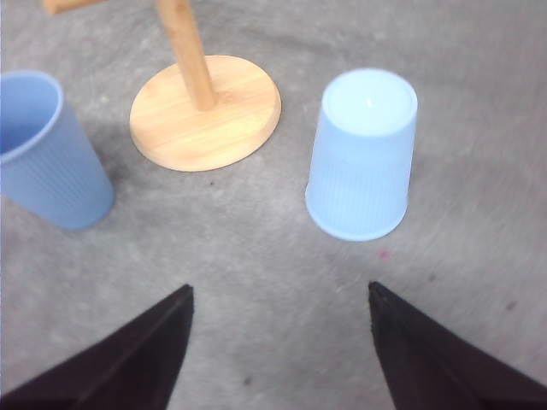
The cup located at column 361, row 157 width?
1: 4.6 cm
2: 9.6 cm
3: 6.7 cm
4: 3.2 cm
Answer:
3
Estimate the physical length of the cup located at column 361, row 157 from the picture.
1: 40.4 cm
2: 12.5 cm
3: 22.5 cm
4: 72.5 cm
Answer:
2
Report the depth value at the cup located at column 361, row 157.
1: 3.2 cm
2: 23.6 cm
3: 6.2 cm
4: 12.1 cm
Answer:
2
